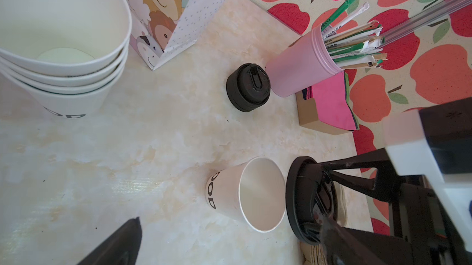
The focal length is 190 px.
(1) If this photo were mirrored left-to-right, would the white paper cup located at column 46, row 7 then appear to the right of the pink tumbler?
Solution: Yes.
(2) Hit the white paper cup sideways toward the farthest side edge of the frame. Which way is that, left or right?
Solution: Right.
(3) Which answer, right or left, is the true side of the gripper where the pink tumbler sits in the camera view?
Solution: Right.
